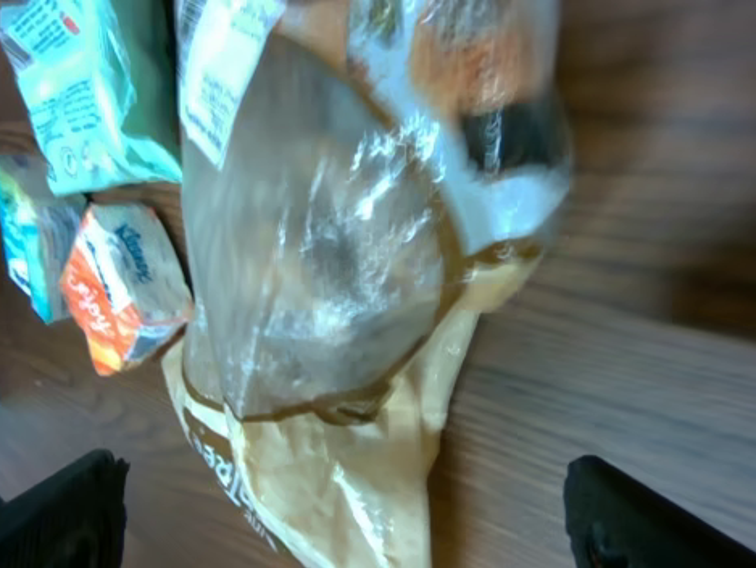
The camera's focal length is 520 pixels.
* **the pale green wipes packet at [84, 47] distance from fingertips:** 15 cm.
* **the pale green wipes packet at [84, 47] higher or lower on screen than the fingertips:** Higher.
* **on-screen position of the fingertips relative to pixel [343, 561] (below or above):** Above.
